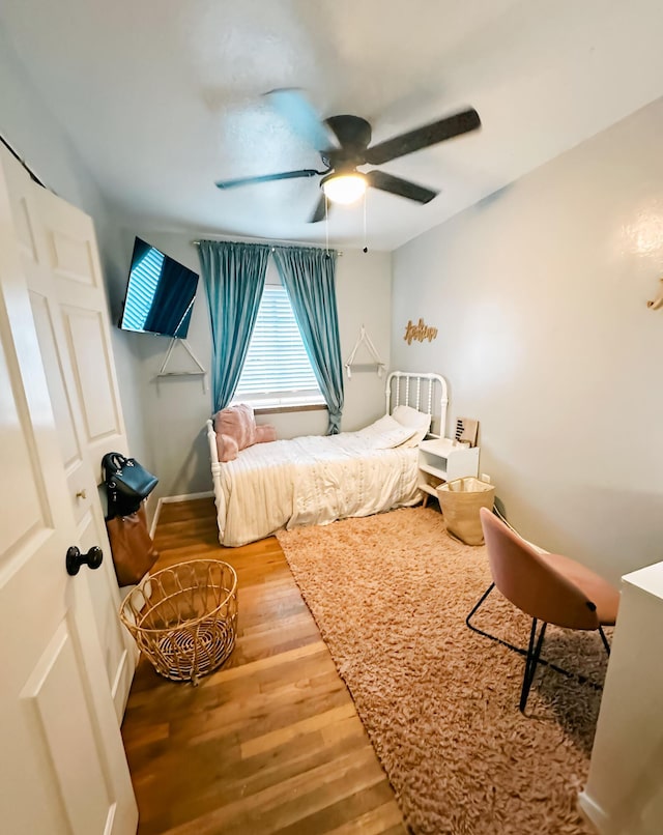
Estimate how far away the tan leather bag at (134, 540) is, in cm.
150.9
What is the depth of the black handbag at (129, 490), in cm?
147.2
